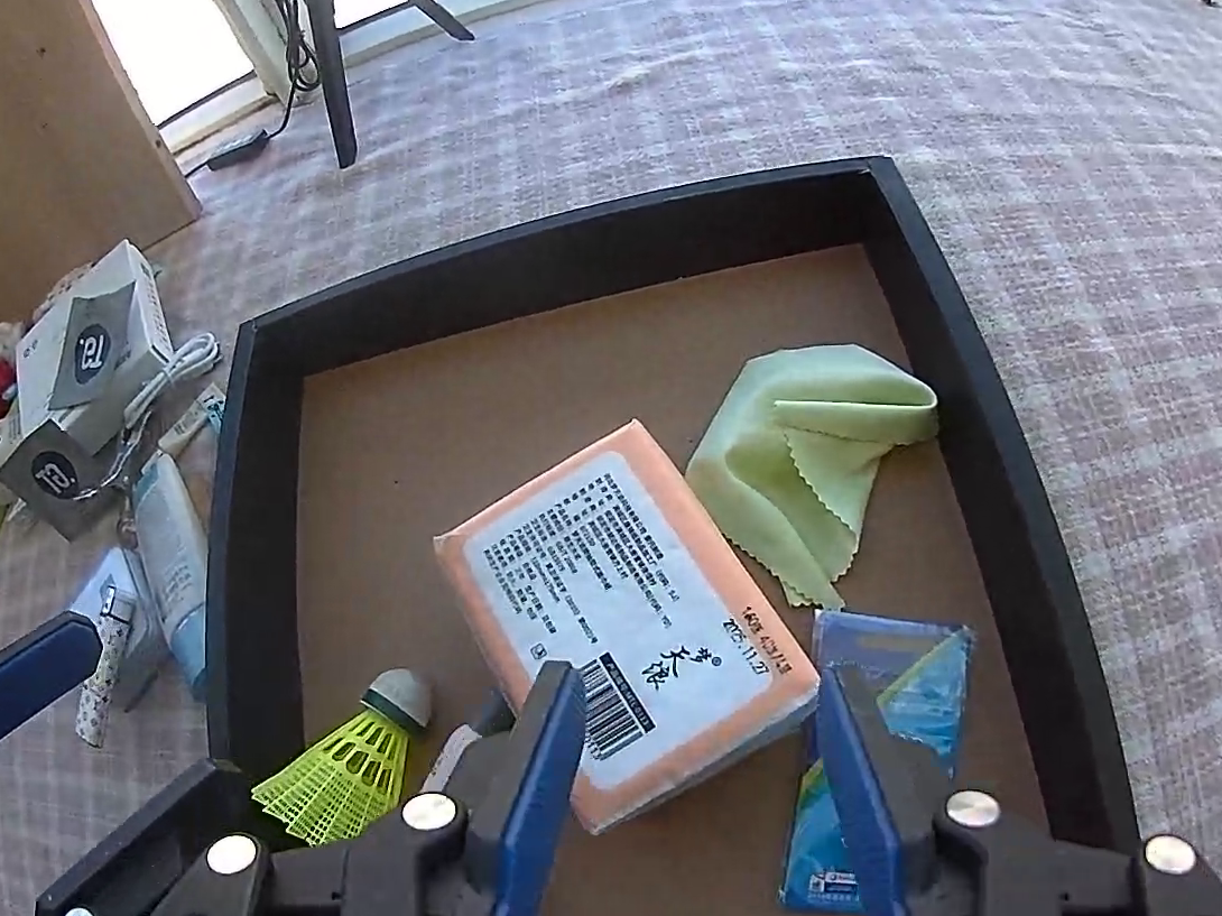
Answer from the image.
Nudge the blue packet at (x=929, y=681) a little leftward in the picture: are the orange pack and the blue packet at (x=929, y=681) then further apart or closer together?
Closer together
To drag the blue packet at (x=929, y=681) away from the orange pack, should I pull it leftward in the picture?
No
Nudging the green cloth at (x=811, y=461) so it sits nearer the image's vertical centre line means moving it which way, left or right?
Left
